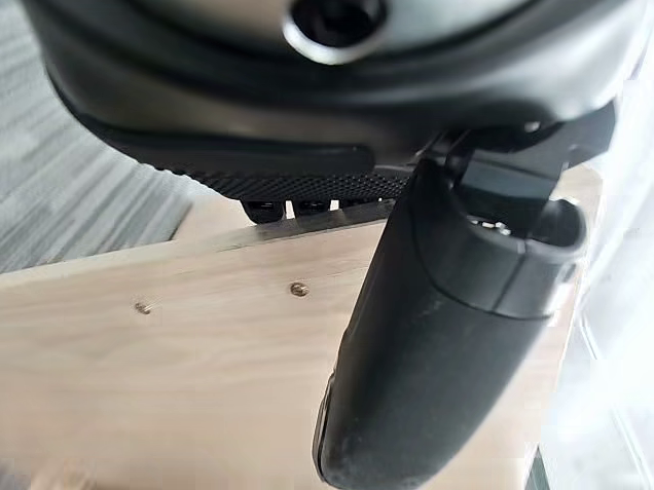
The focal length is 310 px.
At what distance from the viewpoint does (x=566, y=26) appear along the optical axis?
3.8cm

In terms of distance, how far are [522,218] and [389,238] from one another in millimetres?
25

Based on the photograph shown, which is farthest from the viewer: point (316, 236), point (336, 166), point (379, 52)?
point (316, 236)

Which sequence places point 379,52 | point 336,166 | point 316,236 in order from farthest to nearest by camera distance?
point 316,236 > point 336,166 > point 379,52

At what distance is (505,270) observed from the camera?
2.10 inches

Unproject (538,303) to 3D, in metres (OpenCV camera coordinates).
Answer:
(0.039, 0.011, 0.056)

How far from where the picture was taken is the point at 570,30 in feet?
0.125

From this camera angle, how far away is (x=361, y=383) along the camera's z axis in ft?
0.243

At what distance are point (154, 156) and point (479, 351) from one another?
77 mm

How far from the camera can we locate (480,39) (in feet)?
0.135

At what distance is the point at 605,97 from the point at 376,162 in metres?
0.037

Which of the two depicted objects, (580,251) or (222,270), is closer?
(580,251)

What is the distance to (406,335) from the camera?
0.064 m

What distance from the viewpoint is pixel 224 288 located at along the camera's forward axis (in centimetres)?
14.7

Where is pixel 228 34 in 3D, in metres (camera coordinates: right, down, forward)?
(-0.013, -0.028, 0.044)

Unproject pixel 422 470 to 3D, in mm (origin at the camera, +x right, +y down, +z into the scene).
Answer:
(25, 59, 79)

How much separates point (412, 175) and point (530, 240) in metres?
0.025

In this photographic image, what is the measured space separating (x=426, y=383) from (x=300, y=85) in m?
0.063

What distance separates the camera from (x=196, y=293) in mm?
152

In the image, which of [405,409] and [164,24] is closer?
[164,24]

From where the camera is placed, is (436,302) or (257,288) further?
(257,288)

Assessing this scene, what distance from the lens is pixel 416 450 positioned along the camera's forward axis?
76mm
